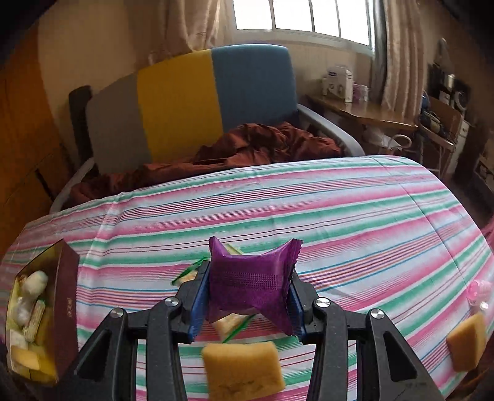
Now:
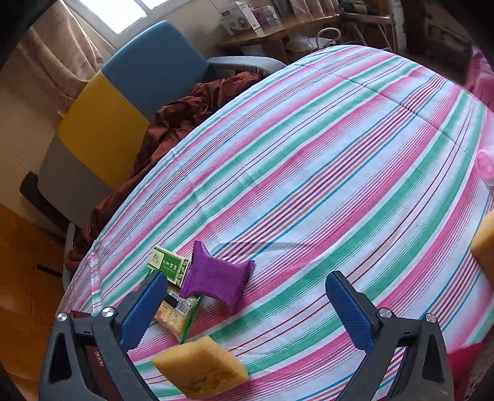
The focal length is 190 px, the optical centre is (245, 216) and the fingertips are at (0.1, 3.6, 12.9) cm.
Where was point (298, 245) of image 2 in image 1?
[349, 297]
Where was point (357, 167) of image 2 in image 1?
[398, 262]
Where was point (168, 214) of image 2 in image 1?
[238, 221]
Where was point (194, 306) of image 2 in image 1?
[254, 313]
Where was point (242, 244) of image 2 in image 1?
[308, 280]
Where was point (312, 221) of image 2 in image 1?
[362, 285]
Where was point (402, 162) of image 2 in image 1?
[424, 271]
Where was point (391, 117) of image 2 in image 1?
[427, 237]
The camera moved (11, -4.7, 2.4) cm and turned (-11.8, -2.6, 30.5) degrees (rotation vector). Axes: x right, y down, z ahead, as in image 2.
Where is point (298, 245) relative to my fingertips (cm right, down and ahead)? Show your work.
Same point in image 1: (349, 297)
Lens distortion: too large to triangulate
Depth by eye ≈ 17.1 cm
Right of the camera ≈ 4.9 cm
Down from the camera ≈ 2.8 cm
From the fingertips = (right, down, depth) - fingertips = (4.9, 2.8, 17.1) - (0.1, 3.6, 12.9) = (4.8, -0.8, 4.2) cm
Is that point where the fingertips would close? no
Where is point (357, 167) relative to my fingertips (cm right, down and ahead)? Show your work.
Same point in image 1: (398, 262)
Lens distortion: too large to triangulate
Depth by eye ≈ 17.2 cm
Right of the camera ≈ 11.9 cm
Down from the camera ≈ -5.1 cm
From the fingertips = (right, down, depth) - fingertips = (11.9, -5.1, 17.2) - (0.1, 3.6, 12.9) = (11.8, -8.7, 4.3) cm
Is that point where the fingertips would close? no
